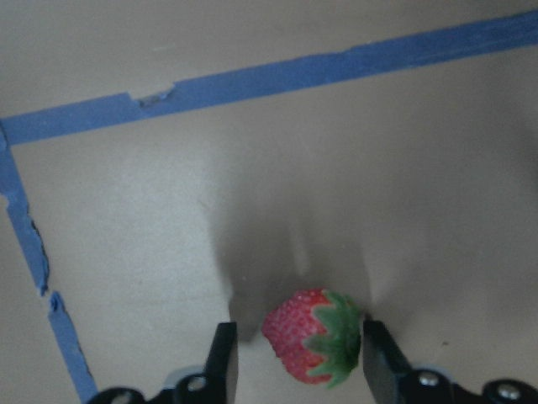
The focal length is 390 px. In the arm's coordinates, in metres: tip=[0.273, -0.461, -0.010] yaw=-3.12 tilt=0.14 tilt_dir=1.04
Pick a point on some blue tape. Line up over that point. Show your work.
Blue tape: pixel (501, 34)
Going straight down, the gripper lands at: (299, 343)
Offset right in the image ≈ 0.064 m
Offset up in the image ≈ 0.115 m
Image right, in the arm's axes = (cos(yaw), sin(yaw)) = (cos(-3.12), sin(-3.12)) = (-1.000, -0.022)
Image up, in the arm's axes = (-sin(yaw), cos(yaw)) = (0.022, -1.000)
Move = offset right × image right + offset up × image up = 0.064 × (-1.000, -0.022) + 0.115 × (0.022, -1.000) = (-0.061, -0.116) m
New position = tip + move = (0.273, -0.461) + (-0.061, -0.116) = (0.212, -0.577) m
Distance to move = √((-0.061)² + (-0.116)²) = 0.131 m
Lined up to begin with (within 0.02 m)? 0.131 ≥ 0.02, so no
